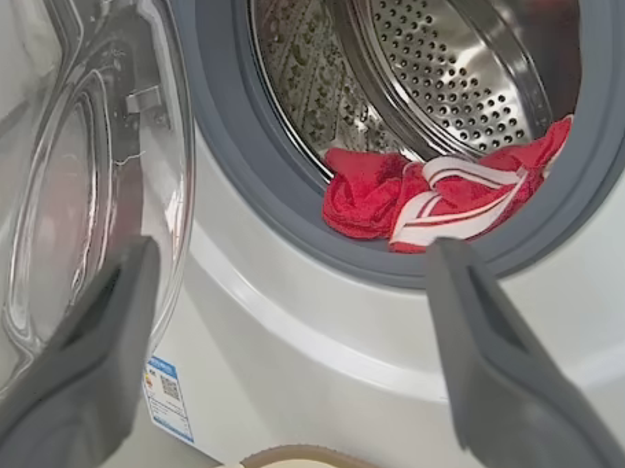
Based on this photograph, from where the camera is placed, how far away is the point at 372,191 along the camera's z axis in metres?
0.530

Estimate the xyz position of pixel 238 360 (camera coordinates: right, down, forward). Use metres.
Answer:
(-0.070, 0.115, 0.615)

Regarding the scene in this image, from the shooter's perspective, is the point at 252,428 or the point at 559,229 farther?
the point at 252,428

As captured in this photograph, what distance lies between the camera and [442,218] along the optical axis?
47.6cm

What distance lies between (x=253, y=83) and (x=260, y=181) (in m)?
0.098

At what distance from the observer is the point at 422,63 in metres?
0.821

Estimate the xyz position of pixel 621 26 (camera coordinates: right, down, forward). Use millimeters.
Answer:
(148, -100, 330)

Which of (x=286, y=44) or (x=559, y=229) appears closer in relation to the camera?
(x=559, y=229)

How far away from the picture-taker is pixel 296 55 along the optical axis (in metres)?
0.764

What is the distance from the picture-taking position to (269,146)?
1.859 feet

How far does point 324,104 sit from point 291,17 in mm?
108

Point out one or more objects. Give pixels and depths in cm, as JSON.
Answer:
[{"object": "steel drum", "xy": [438, 37], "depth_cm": 79.2}]

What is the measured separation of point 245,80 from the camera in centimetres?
56.2

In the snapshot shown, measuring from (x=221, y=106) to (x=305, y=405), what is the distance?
10.36 inches

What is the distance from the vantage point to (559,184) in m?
0.380

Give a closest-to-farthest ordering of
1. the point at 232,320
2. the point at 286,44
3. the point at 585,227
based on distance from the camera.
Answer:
1. the point at 585,227
2. the point at 232,320
3. the point at 286,44

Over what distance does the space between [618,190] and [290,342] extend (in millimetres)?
287

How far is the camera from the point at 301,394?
0.581 m
